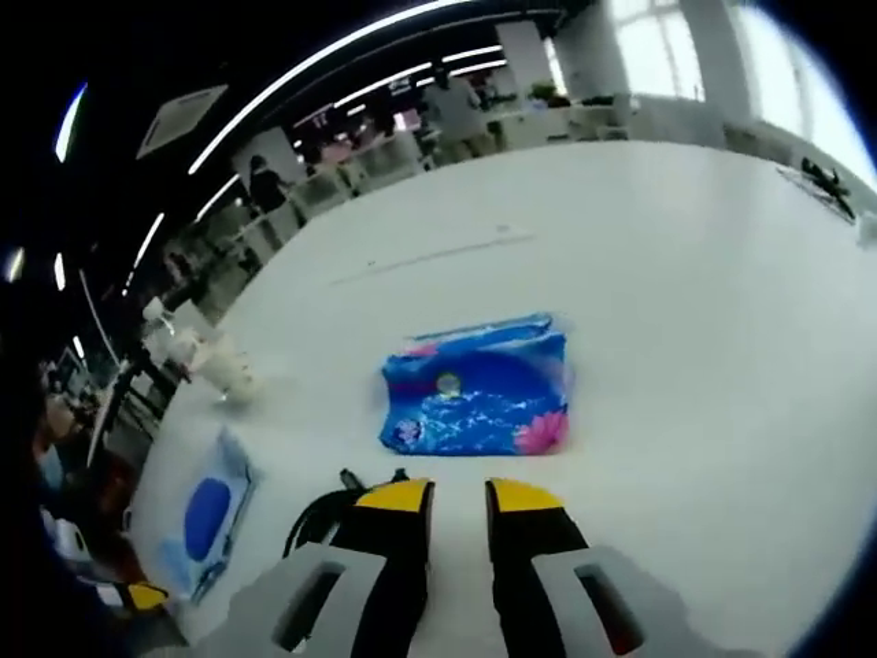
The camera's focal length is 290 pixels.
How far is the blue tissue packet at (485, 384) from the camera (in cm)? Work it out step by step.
Actual size ~ 12.1 cm
Endpoints: (387, 386), (565, 383)
Size in pixels = sqrt((565 - 387)**2 + (386 - 383)**2) = 178 px
Depth = focal length * actual size / size in pixels = 290 * 12.1 / 178 = 19.7 cm
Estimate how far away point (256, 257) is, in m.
3.091
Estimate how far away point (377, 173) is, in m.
2.085
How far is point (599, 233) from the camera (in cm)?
29.8
